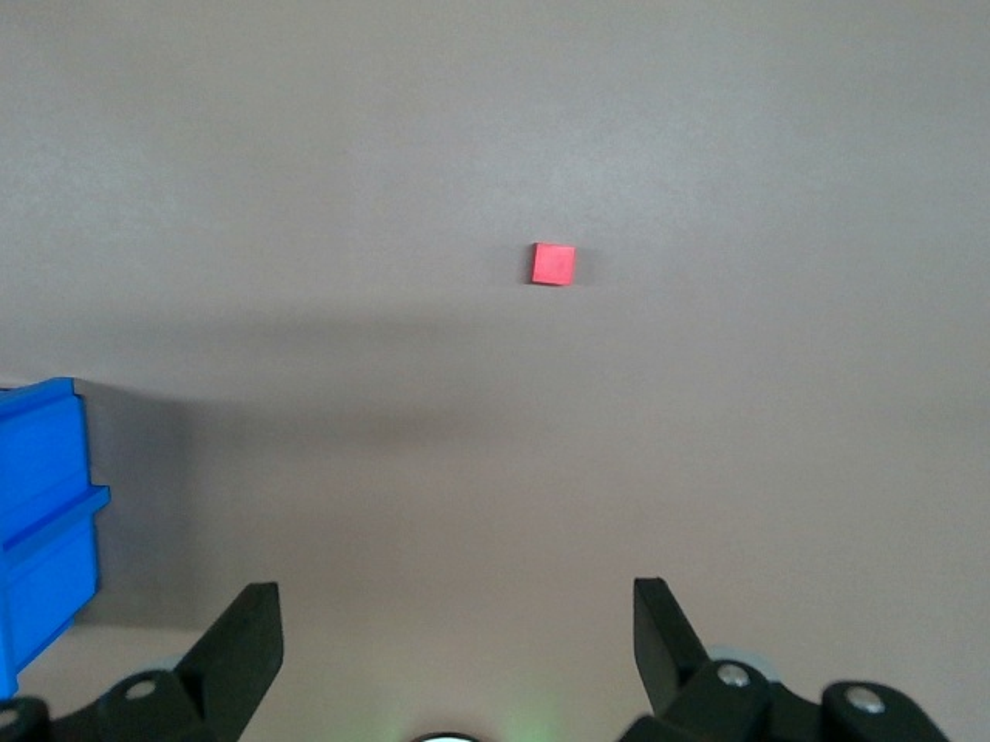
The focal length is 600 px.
Does the red cube measure less than 9 cm from side to side?
yes
depth of the blue bin
Measure in cm.
roughly 53.9 cm
